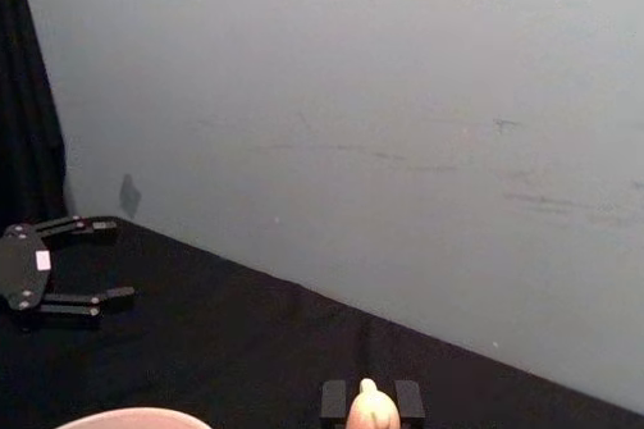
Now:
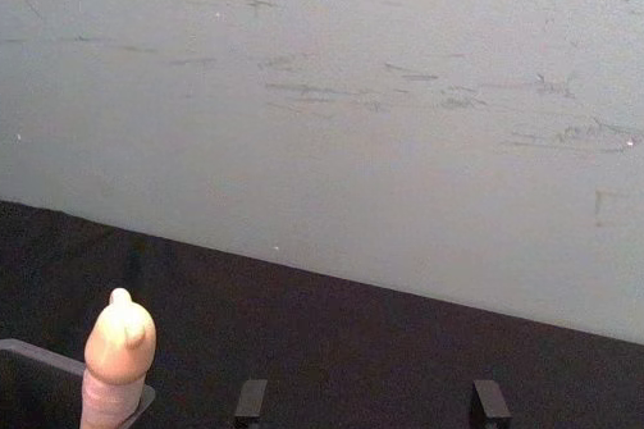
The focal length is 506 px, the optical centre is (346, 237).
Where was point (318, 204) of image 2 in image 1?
[544, 308]
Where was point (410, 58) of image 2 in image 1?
out of view
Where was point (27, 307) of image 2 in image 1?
[280, 374]
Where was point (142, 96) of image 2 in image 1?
[384, 195]
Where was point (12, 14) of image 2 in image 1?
[286, 125]
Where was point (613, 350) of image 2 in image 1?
out of view
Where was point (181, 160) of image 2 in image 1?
[411, 253]
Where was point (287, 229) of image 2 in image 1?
[508, 328]
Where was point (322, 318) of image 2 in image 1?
[546, 427]
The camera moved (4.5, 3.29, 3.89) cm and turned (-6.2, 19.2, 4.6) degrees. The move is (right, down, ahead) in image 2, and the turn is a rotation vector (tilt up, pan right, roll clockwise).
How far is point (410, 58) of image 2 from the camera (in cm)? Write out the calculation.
Match in image 1: out of view, so can't triangulate
Depth by eye ≈ 36.3 cm
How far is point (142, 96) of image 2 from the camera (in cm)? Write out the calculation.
Match in image 1: (384, 195)
Lens distortion: small
With the camera's turn undone = (384, 195) rotated by (6.2, -19.2, -4.6) degrees = (205, 140)
Disparity in x = 205 - 142 = 63 px
Pixels from centre = 205 - 346 = -141 px
Depth = (focal length * move right - pixels from centre * move ahead) / disparity = (506 * 4.5 - (-141) * 3.89) / 63 = (2277 - (-548.49)) / 63 = 2825.49 / 63 = 44.8 cm
